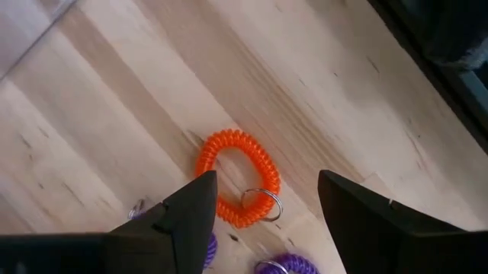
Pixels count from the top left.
Say whether the orange keychain at <236, 179> is left of the gripper. (Y/N)
Answer:
Y
What's the forward offset of the orange keychain at <236, 179> from the fingertips along the tool axis? (Unit: mm) Roughly is fine. Spell it out.
Answer:
forty millimetres
